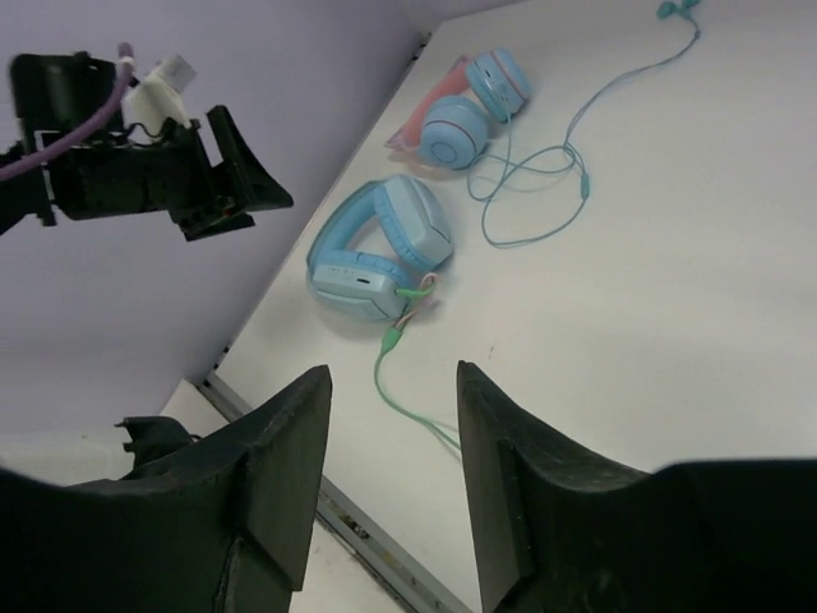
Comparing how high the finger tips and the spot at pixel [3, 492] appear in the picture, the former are higher.
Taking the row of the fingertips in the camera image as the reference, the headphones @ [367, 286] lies above it.
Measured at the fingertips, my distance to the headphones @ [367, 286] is 361mm.
